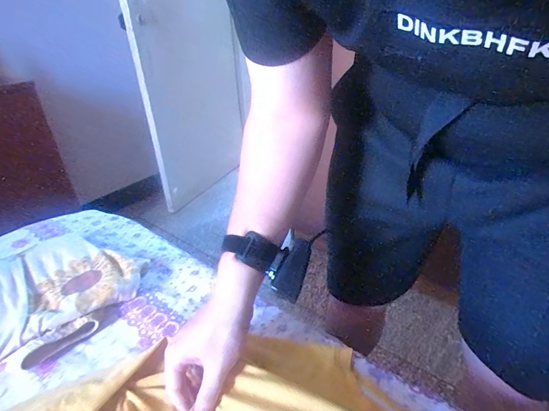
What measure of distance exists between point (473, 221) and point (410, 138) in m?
0.18

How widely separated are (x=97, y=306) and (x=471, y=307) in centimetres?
61.6

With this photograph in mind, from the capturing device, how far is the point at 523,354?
0.54 meters

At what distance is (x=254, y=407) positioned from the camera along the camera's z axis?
0.37 meters

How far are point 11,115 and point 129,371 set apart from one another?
346 mm

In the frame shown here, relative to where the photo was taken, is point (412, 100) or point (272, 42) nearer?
point (272, 42)

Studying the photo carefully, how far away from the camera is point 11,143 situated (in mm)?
485

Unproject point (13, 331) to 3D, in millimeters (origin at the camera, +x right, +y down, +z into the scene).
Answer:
(-386, 185, 491)

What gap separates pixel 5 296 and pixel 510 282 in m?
0.85

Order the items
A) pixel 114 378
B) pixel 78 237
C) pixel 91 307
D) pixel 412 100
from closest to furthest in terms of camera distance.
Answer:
pixel 114 378, pixel 91 307, pixel 412 100, pixel 78 237

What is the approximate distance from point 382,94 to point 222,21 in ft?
2.05

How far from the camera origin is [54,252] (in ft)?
2.29

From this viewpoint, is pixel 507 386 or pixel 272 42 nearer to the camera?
pixel 272 42

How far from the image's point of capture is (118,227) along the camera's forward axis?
847mm

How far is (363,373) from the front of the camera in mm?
458

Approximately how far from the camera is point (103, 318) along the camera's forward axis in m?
0.54

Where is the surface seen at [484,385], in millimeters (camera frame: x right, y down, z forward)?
(326, 279, 542)

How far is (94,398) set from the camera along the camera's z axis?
0.40 metres

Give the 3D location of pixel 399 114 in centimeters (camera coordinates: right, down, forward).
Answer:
(21.8, -16.1, 59.2)

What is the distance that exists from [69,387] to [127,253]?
327 millimetres

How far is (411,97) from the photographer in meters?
0.58

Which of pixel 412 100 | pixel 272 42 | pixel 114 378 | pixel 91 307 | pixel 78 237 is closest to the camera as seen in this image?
pixel 272 42

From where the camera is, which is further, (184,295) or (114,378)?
(184,295)
